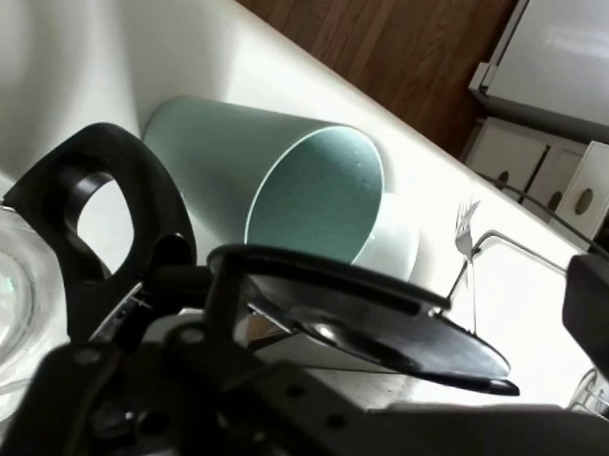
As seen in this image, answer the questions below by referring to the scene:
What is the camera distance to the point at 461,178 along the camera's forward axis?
1.939 ft

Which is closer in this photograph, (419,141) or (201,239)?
(201,239)

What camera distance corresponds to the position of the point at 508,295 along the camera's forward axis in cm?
76.0

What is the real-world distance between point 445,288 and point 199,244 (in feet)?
1.121

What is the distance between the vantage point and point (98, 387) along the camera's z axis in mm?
99

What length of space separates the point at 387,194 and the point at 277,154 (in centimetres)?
25.6

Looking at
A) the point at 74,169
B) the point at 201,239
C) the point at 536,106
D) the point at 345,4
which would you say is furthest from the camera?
the point at 536,106

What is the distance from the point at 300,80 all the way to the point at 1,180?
0.663 feet

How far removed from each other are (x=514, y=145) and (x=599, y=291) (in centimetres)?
198.3

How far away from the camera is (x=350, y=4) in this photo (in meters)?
1.600

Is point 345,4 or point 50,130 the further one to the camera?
point 345,4

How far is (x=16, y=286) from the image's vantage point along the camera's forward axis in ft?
1.080

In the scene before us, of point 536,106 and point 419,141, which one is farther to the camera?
point 536,106

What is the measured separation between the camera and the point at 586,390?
1.140 meters

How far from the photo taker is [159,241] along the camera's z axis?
8.02 inches

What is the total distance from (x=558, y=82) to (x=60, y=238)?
1.982 meters

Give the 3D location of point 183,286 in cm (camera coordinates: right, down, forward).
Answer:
(-3.9, 1.9, 18.7)

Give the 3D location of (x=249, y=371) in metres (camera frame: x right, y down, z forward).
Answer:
(-0.009, 0.024, 0.099)

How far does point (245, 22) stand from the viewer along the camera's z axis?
1.186ft

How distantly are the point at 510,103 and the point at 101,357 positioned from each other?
2108 millimetres

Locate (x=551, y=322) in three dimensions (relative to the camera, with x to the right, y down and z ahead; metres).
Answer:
(0.370, 0.142, 0.892)

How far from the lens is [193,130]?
0.311 m

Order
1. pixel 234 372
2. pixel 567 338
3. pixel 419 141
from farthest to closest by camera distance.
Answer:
pixel 567 338
pixel 419 141
pixel 234 372
